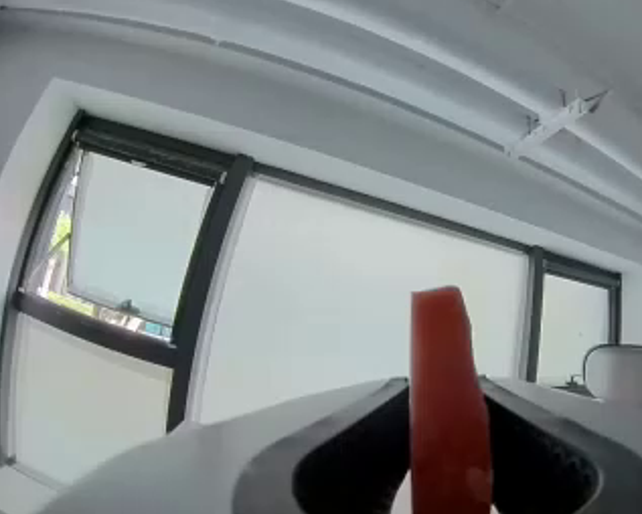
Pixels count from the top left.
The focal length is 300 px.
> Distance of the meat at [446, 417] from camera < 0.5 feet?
Yes.
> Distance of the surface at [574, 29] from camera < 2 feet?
No.
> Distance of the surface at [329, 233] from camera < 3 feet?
No.
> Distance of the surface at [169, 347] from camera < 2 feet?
No.
